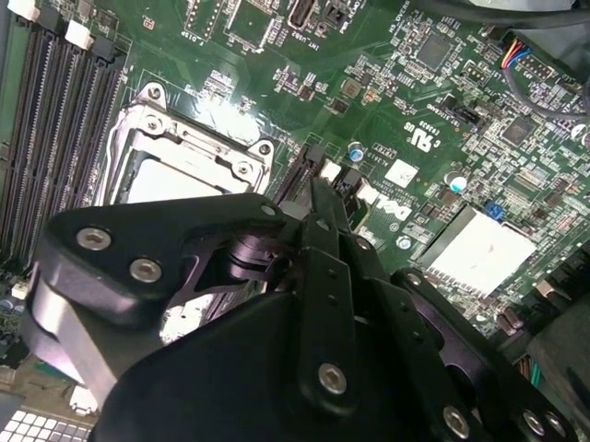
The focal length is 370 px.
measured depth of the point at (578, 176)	19 centimeters
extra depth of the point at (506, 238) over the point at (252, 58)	4 centimeters
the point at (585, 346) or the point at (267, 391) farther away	The point at (585, 346)
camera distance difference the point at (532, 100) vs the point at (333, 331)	9 centimeters
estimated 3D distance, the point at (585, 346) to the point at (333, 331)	18 centimeters
